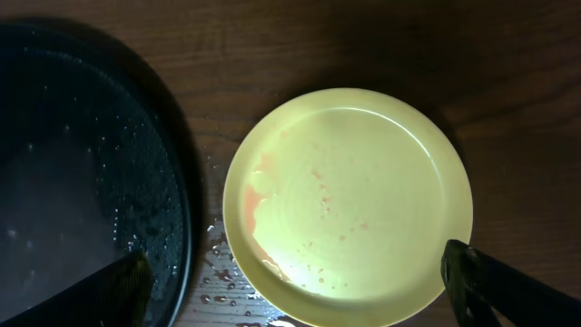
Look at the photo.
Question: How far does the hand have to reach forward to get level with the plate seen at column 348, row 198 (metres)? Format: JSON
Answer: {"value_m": 0.14}

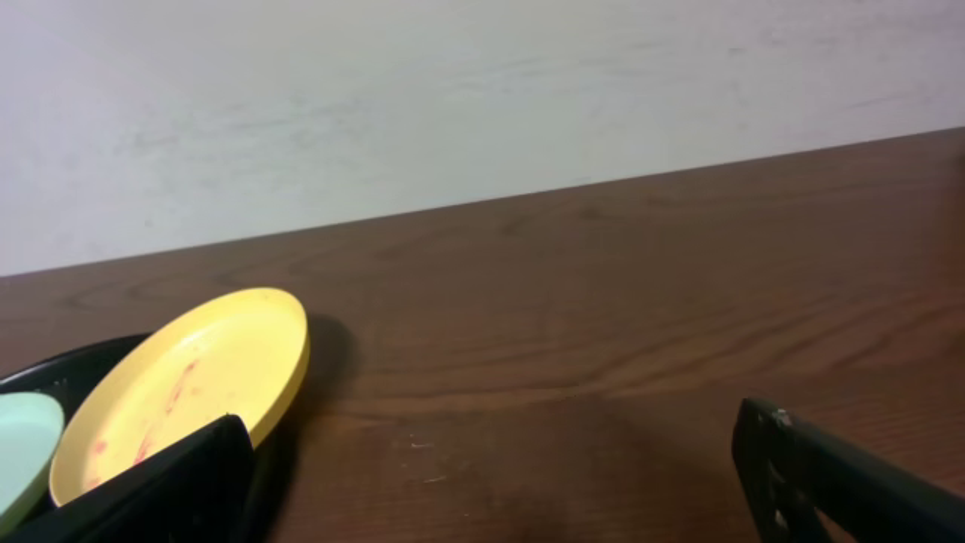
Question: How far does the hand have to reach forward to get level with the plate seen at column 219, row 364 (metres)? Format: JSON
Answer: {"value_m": 0.24}

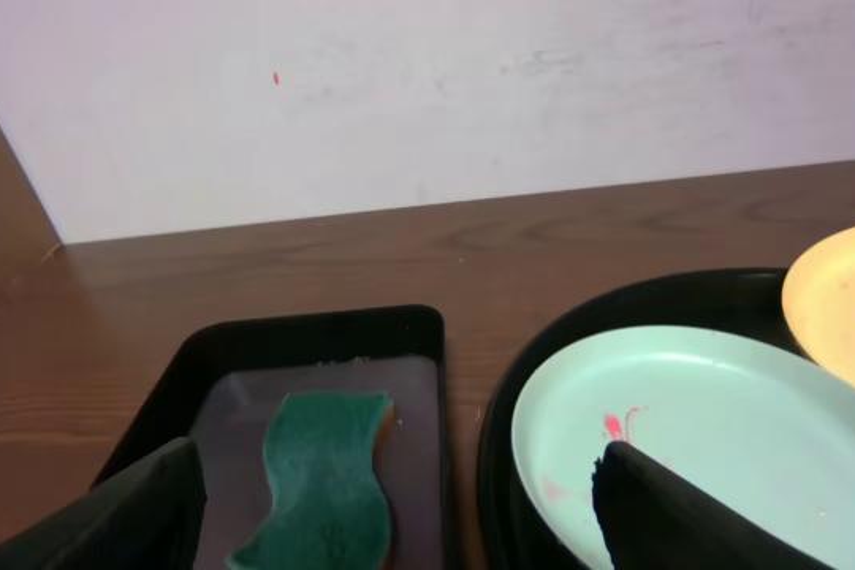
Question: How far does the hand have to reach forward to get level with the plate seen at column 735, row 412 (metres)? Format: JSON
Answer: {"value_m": 0.16}

